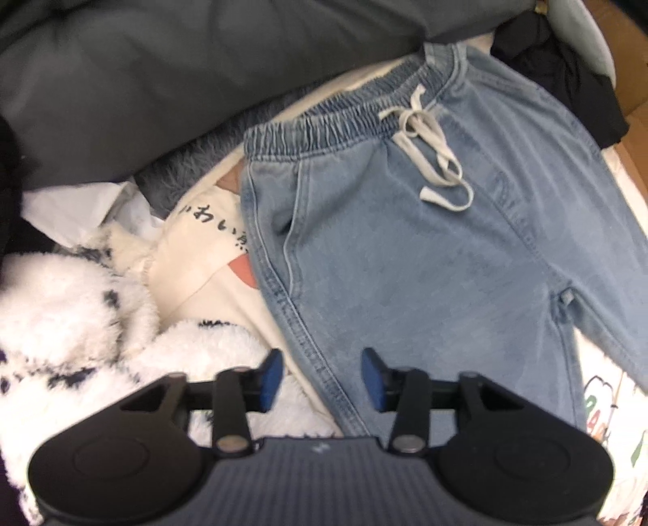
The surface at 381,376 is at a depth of 9.9cm.
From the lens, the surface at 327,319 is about 25.8cm away.
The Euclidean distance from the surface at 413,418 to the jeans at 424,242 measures 23.4cm.
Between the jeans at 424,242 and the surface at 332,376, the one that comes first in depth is the surface at 332,376.
